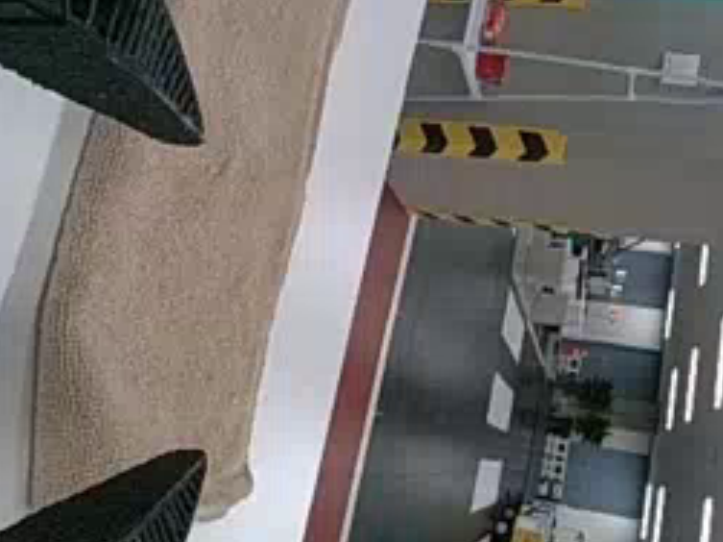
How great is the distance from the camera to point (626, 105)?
2.111 m

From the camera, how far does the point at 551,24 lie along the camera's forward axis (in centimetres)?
231.9

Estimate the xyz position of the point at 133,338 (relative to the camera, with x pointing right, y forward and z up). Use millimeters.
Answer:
(-100, 294, -31)

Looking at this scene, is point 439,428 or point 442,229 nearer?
point 442,229

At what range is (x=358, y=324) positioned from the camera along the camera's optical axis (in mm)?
2756

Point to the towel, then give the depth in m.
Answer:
[177, 266], 0.313 m

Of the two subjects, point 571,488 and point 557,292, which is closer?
point 557,292

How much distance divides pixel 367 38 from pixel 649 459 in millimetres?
15263

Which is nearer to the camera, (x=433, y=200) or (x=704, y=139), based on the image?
(x=704, y=139)

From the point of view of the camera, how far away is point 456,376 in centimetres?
482.7

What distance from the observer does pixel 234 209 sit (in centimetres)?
34.4

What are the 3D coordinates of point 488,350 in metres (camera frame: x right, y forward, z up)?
(1.276, 6.137, -0.795)

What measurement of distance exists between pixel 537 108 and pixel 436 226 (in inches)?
61.64

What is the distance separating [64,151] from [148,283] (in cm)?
6.6

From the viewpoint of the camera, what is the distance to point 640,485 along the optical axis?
13436mm

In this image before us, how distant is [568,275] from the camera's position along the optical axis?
7.964 m

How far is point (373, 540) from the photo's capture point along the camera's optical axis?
11.071ft

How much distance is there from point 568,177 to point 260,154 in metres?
2.166
